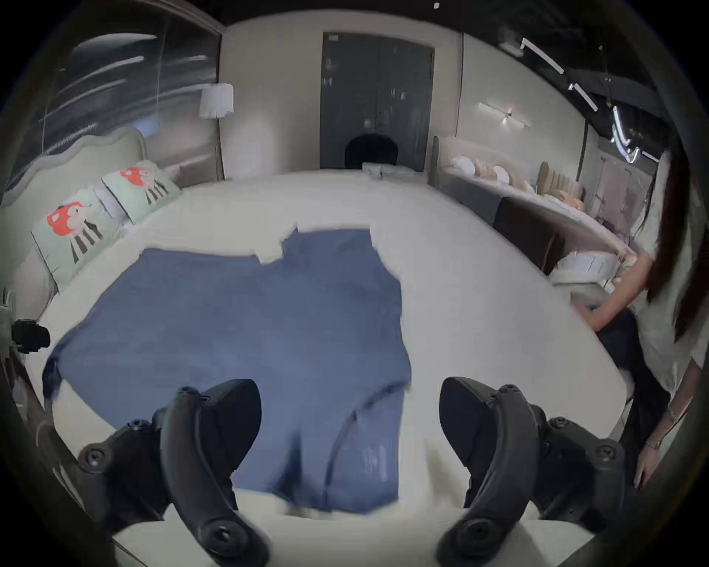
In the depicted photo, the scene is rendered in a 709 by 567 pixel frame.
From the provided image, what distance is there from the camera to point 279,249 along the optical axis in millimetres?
380

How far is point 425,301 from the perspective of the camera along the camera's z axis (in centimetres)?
28.9

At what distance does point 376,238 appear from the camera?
0.431m

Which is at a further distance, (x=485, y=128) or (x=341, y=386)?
(x=485, y=128)

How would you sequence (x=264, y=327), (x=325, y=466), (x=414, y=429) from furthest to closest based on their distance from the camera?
1. (x=264, y=327)
2. (x=414, y=429)
3. (x=325, y=466)

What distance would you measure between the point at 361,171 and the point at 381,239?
3.212 ft

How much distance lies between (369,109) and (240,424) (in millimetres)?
3040

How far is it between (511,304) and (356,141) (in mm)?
1954

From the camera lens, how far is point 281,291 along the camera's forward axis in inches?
11.18

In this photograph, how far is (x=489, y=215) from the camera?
156.8 centimetres

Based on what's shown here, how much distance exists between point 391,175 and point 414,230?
616 millimetres

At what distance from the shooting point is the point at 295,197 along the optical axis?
665 millimetres

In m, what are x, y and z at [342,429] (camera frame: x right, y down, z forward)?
(-0.010, 0.122, 0.150)

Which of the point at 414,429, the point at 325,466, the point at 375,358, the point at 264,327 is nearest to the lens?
the point at 325,466

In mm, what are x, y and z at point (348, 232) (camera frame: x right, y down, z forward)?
(-14, -110, 435)

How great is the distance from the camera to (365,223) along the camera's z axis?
1.617 ft

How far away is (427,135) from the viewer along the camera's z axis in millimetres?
2325

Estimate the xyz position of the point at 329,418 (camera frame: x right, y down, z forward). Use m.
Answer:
(-0.022, 0.115, 0.157)

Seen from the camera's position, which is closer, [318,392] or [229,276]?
[318,392]

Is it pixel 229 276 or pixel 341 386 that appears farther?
pixel 229 276

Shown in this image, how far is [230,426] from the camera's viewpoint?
0.211ft

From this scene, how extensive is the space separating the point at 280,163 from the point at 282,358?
286.4 centimetres

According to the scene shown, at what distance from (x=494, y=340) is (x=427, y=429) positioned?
155 mm
